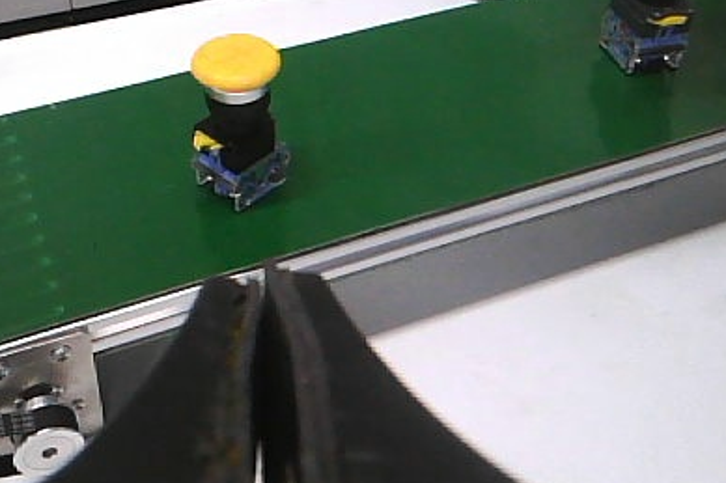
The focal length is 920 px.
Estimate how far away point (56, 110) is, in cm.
47.9
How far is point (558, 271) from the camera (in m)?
0.474
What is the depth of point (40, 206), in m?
0.423
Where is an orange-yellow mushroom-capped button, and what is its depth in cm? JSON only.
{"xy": [232, 64], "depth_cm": 37.6}
